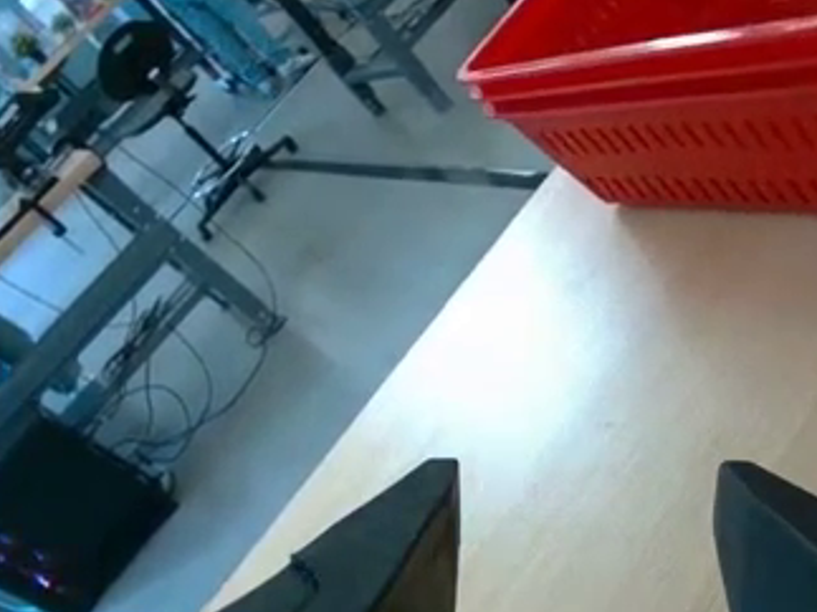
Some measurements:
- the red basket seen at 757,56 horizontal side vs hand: right
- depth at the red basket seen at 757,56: 7.8 inches
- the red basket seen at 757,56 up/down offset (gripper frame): up by 2.2 inches
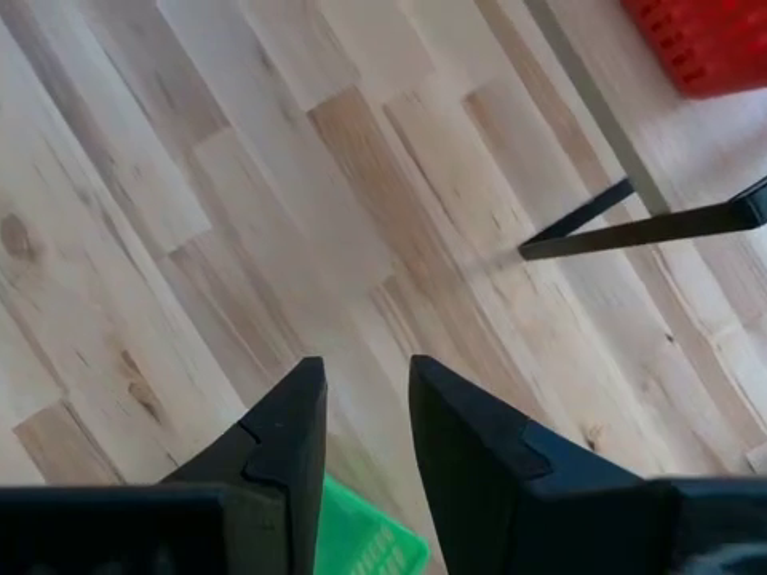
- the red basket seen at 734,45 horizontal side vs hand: right
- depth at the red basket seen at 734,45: 6.2 inches
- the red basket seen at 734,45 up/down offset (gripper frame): up by 2.8 inches
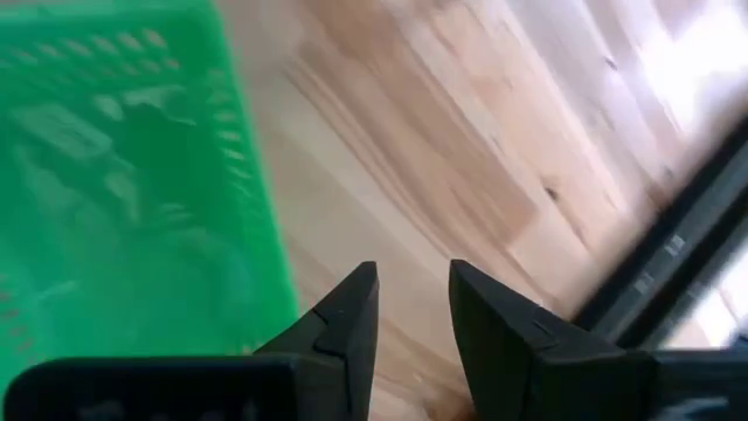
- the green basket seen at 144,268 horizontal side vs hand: left
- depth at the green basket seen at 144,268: 6.8 inches
